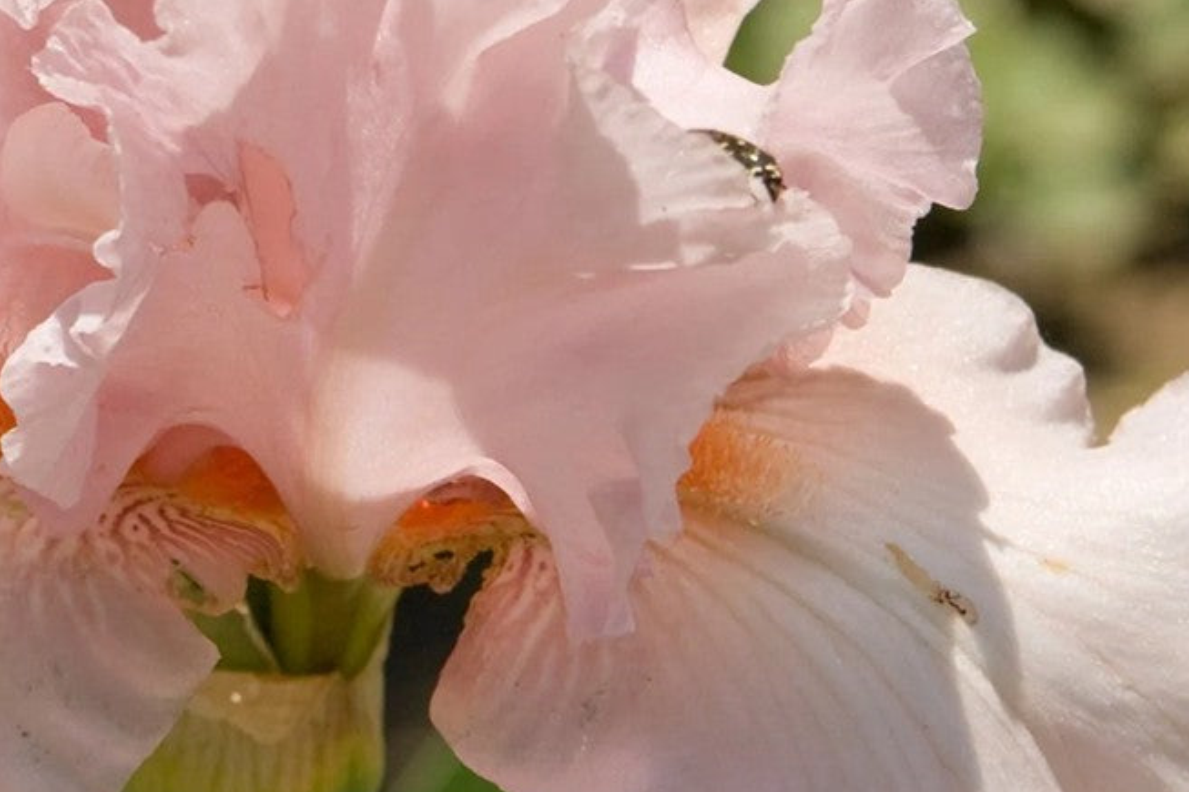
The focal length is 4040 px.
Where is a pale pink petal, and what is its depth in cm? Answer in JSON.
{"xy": [412, 232], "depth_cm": 30.1}
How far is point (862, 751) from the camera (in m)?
0.305
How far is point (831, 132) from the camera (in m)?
0.316
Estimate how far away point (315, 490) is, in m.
0.316
